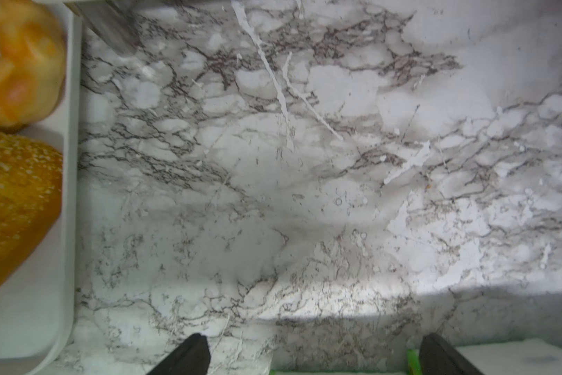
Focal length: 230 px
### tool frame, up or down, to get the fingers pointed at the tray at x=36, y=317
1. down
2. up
1

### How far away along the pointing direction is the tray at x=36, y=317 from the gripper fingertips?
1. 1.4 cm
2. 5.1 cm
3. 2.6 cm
2

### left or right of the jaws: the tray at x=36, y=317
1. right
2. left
2

